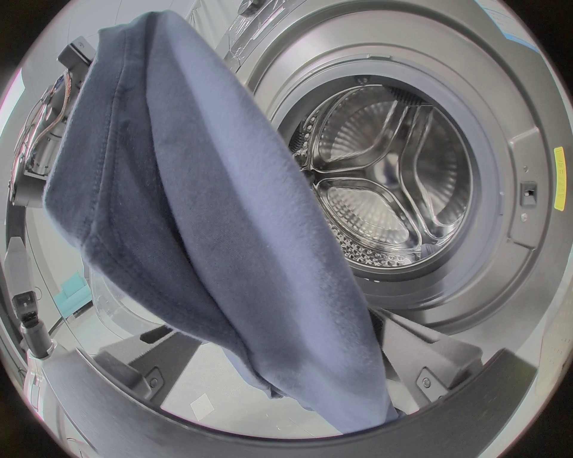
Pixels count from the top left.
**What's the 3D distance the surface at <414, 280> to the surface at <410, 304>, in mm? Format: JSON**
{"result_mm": 38}

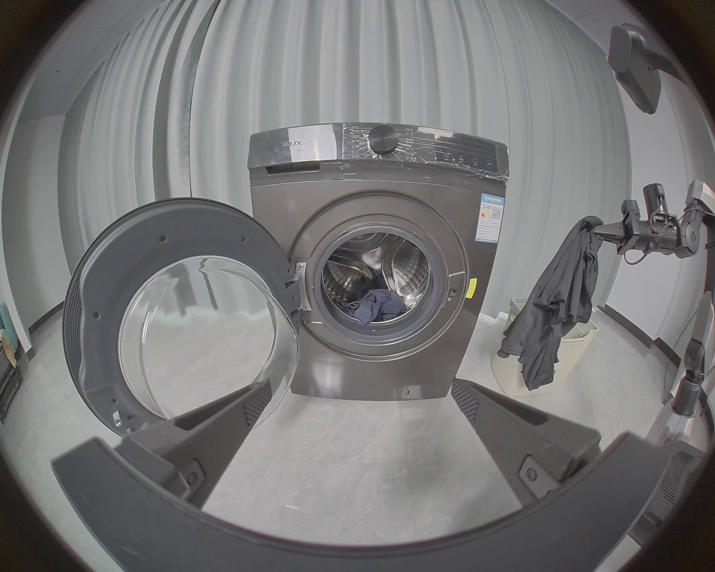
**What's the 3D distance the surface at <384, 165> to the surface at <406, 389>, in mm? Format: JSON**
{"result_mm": 673}

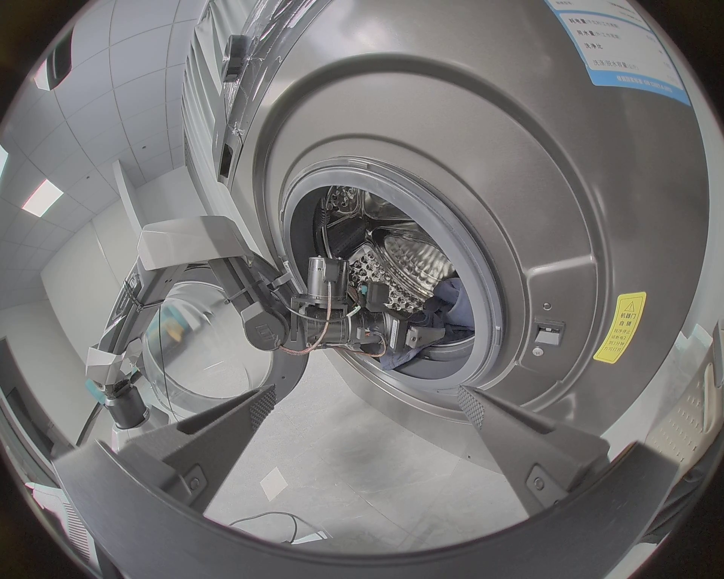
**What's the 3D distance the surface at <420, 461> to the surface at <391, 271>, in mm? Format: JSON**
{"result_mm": 527}

